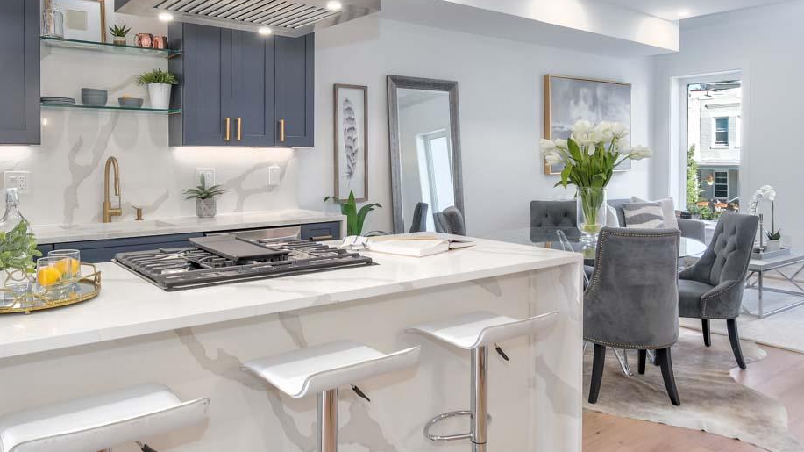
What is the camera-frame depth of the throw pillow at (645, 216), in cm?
514.8
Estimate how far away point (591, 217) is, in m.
3.617
